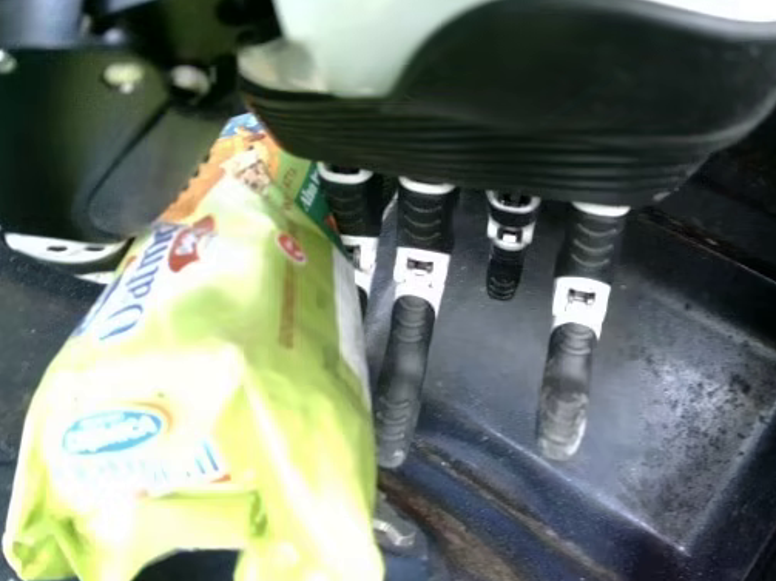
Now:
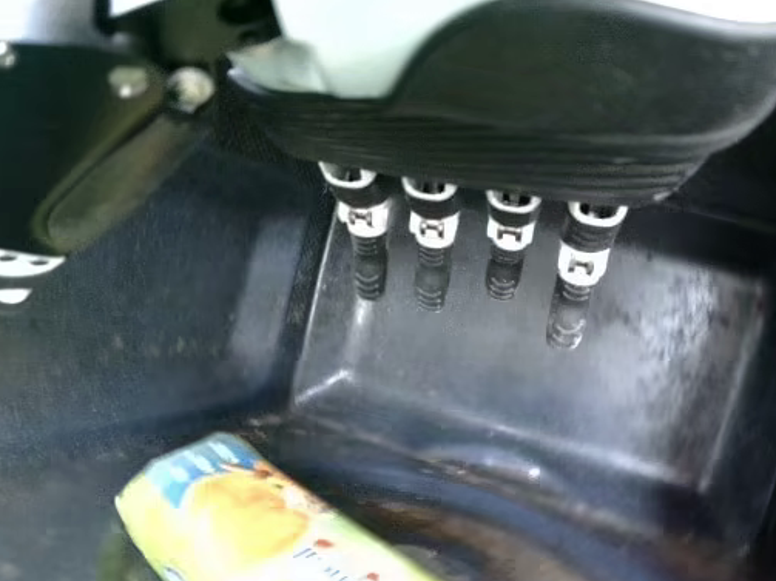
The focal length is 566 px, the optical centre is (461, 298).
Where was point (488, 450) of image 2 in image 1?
[476, 452]
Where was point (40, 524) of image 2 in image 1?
[25, 326]
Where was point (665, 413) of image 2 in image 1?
[663, 464]
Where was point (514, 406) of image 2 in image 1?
[516, 417]
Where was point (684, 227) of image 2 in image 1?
[729, 282]
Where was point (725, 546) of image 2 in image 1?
out of view
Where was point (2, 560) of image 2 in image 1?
out of view
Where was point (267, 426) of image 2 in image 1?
hidden
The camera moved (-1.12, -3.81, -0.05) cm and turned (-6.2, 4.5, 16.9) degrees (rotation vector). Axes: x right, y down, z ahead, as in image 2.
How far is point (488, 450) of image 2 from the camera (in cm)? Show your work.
In image 1: (476, 452)
Lens distortion: small
Corrected for the turn = (476, 452) rotated by (6.2, -4.5, -16.9) degrees = (467, 384)
Parallax in y = 384 − 450 = -66 px
Pixels from centre = 384 − 298 = 86 px
Depth = (focal length × move down − pixels from centre × move ahead) ÷ parallax = (566 × (-3.81) − 86 × (-0.05)) ÷ (-66) = (-2156.46 − (-4.3)) ÷ (-66) = -2152.16 ÷ (-66) = 32.6 cm
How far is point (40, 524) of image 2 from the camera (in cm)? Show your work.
In image 1: (25, 326)
Lens distortion: too large to triangulate
Depth by eye ≈ 14.6 cm
